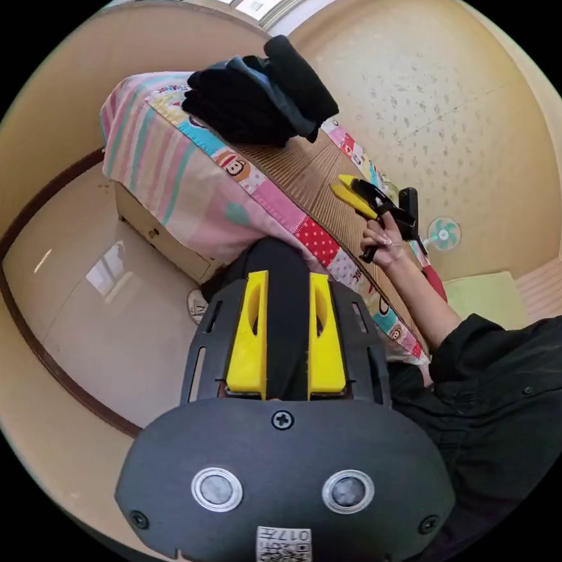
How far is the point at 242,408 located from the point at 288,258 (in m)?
0.295

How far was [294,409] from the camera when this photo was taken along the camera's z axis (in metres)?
0.049

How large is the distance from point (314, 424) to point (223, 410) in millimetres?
29

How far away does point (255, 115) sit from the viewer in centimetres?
25.7

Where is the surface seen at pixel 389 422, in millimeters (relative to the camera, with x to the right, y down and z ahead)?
(34, 46, 42)

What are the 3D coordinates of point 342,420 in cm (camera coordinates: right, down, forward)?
(1.8, 4.3, 4.5)

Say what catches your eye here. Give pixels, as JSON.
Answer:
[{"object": "bed", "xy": [172, 168]}, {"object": "mat", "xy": [314, 174]}, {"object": "pants", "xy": [262, 96]}]

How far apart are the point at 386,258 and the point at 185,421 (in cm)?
39.0

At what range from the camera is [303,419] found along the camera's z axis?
46mm

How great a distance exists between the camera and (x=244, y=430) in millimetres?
44

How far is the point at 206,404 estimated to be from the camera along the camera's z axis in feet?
0.165

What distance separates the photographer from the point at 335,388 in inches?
2.38

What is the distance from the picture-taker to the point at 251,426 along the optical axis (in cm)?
4.5

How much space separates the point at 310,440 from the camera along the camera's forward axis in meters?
0.041
